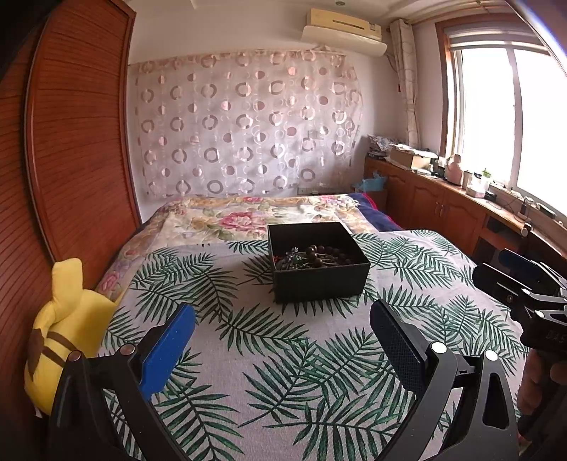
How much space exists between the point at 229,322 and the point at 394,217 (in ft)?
6.290

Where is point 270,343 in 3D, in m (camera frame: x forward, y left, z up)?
(0.230, 0.014, -0.117)

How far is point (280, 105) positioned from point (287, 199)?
104.8 cm

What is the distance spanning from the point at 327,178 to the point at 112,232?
1.989 metres

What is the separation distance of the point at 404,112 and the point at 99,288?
2.697m

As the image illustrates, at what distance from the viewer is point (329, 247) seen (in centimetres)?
34.3

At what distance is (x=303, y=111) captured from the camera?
183.4cm

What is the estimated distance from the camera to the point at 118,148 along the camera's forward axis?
2.803 feet

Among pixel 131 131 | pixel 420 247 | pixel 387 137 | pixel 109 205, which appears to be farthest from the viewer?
pixel 387 137

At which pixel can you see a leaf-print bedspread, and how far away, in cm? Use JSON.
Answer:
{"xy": [283, 355], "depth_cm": 21.7}

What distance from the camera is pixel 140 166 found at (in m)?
1.769

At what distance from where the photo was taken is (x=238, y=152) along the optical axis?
6.354 ft

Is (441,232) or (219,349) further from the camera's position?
(441,232)

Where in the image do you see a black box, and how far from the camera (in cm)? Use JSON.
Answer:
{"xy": [318, 280], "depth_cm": 27.0}

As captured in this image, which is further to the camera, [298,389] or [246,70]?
[246,70]

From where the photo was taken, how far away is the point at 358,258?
0.985 ft

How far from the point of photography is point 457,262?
0.353 meters

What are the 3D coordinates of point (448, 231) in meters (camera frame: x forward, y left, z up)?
(1.204, -1.157, 0.069)

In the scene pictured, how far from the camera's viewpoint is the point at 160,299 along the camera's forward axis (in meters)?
0.281
